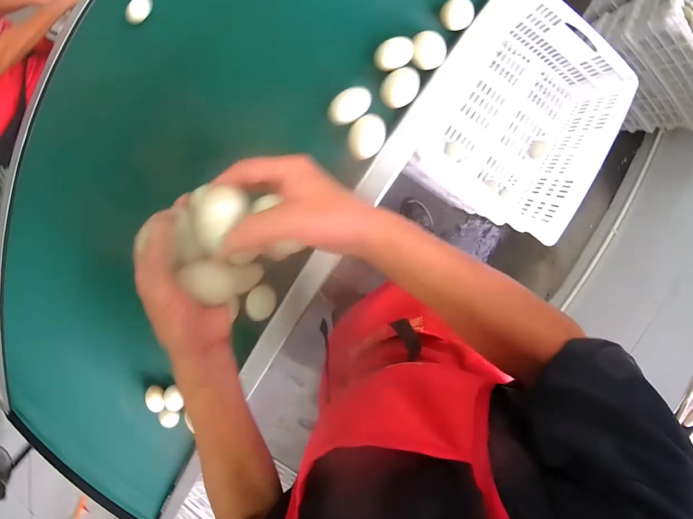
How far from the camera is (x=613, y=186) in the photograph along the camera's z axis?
1.219 m

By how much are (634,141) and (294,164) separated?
171.9 centimetres

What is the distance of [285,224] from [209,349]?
0.135 meters

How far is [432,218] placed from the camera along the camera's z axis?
1.317m

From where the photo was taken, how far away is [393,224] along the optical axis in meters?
0.285

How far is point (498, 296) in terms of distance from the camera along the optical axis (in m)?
0.287

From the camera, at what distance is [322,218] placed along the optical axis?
27.5cm

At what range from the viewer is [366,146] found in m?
0.436

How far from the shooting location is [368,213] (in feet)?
0.928

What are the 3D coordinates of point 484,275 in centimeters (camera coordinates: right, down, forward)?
(12.5, 1.5, 29.4)

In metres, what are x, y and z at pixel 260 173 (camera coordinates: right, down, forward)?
(-0.073, -0.073, 0.279)

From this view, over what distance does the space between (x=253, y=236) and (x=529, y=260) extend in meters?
1.366

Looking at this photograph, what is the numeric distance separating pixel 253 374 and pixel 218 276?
1.034ft

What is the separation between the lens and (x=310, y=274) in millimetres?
506

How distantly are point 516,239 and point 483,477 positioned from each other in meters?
1.328

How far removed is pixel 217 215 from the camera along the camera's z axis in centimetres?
26.2

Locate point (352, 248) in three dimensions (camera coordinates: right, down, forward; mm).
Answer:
(5, -9, 284)

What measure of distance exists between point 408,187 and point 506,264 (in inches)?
21.97
